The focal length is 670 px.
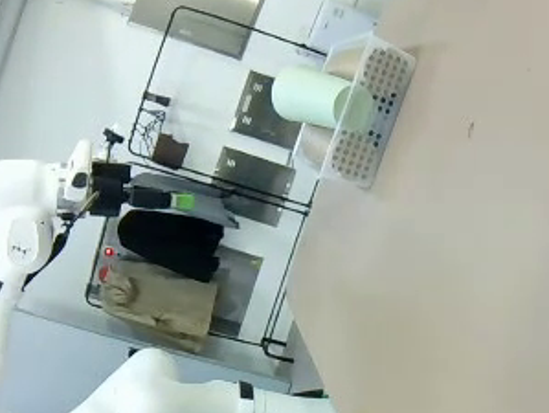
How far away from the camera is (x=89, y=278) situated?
4.342 metres

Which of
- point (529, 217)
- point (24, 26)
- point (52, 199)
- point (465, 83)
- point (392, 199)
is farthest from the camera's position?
point (24, 26)

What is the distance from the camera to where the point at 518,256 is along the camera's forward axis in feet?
1.561

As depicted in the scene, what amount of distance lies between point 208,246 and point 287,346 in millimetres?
910

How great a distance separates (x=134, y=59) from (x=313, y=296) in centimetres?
341.5

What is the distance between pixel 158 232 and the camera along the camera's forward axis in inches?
164.73

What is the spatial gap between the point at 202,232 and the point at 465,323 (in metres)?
3.754

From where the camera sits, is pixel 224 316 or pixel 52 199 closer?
pixel 52 199

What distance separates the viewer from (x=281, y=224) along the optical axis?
436.9 centimetres

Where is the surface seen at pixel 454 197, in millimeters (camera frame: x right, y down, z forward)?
(171, -11, 626)

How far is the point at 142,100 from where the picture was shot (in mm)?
4149

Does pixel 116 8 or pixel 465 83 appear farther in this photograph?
pixel 116 8

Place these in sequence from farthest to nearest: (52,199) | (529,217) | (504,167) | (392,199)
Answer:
(52,199)
(392,199)
(504,167)
(529,217)

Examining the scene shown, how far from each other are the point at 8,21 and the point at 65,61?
46.5 centimetres

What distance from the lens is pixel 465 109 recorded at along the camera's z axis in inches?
26.18

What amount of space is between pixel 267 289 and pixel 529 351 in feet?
13.280

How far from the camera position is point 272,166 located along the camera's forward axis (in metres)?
4.285

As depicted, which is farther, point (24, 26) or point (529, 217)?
point (24, 26)

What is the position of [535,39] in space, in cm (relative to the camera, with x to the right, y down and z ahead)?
(22.8, -15.7, 56.1)

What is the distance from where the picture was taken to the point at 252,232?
4358mm

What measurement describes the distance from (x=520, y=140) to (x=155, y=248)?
3.770 metres

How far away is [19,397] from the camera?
420.7 cm

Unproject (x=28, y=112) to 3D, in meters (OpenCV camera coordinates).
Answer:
(-1.592, -0.636, 4.118)
